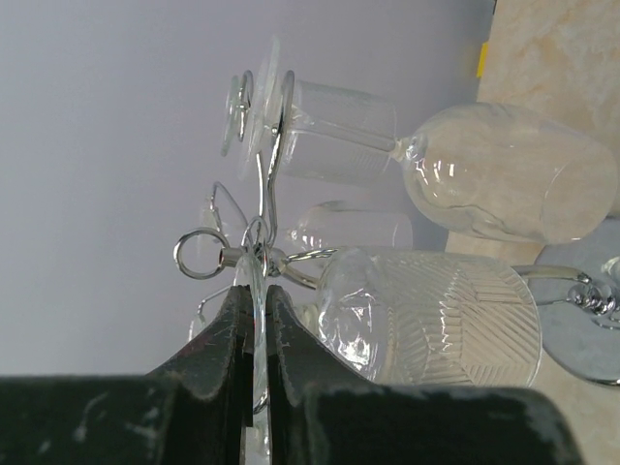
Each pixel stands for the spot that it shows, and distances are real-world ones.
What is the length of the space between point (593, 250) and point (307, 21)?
0.424 m

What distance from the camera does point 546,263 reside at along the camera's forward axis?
421 mm

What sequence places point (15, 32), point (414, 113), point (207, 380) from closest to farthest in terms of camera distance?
point (207, 380) → point (15, 32) → point (414, 113)

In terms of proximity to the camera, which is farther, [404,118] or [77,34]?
[404,118]

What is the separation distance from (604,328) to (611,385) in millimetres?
44

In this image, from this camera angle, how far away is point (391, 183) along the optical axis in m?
0.620

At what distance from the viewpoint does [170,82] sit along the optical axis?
507mm

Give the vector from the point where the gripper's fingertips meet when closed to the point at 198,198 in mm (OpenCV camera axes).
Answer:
(-129, -66, 389)

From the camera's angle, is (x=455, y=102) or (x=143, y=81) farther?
(x=455, y=102)

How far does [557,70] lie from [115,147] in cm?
50.5

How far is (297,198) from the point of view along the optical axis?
22.67 inches

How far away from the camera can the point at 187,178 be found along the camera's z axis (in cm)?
52.9

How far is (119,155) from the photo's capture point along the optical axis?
1.630 feet

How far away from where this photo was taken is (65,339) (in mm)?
500

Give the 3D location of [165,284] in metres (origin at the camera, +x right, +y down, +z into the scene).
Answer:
(-0.191, 0.068, 0.535)

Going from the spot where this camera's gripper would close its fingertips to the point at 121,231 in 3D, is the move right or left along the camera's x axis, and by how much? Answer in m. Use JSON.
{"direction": "left", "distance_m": 0.220}

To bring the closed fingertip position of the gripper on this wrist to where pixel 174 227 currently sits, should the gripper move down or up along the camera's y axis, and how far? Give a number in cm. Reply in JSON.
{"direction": "up", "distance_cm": 2.8}

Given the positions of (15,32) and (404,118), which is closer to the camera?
(15,32)

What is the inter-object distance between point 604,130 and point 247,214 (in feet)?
1.290

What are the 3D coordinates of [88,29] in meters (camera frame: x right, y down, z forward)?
(-0.260, -0.239, 0.468)

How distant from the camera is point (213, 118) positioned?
53.1 centimetres

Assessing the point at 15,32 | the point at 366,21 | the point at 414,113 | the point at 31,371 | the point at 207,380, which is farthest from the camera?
the point at 414,113

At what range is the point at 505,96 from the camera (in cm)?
53.3

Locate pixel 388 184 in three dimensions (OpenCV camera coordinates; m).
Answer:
(0.112, -0.069, 0.619)

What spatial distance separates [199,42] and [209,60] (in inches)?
0.98

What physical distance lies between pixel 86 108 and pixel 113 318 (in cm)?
26.3

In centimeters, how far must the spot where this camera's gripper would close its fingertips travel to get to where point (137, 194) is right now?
41.9
